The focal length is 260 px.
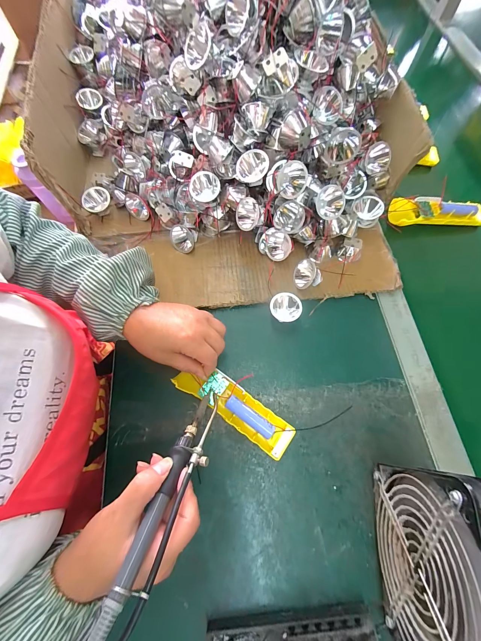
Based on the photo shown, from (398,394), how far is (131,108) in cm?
54.8

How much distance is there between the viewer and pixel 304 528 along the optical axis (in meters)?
0.295

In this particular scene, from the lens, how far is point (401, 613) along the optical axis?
233 mm

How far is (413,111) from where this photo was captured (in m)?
0.380

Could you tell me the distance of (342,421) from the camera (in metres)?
0.337

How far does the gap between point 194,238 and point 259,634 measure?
48.5cm

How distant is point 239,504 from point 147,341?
0.215 m

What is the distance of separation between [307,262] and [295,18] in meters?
0.289

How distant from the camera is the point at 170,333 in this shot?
0.900 feet

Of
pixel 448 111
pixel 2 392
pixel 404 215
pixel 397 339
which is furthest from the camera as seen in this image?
pixel 448 111

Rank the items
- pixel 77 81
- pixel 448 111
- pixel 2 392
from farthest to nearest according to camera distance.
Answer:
pixel 448 111, pixel 77 81, pixel 2 392

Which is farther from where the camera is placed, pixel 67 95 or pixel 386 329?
pixel 67 95

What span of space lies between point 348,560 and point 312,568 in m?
0.041

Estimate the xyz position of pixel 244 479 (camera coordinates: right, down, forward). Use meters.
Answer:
(0.005, 0.190, 0.313)

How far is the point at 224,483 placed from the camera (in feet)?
1.022

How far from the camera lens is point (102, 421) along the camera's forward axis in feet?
1.106

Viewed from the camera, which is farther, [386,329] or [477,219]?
[477,219]

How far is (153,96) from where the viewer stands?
15.05 inches

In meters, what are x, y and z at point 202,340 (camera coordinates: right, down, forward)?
(-0.041, 0.022, 0.286)

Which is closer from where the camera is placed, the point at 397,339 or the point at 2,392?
the point at 2,392

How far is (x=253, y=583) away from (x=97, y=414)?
0.842 feet

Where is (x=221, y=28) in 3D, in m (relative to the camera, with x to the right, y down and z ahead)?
(-0.024, -0.369, 0.332)

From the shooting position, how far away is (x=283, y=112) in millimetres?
351
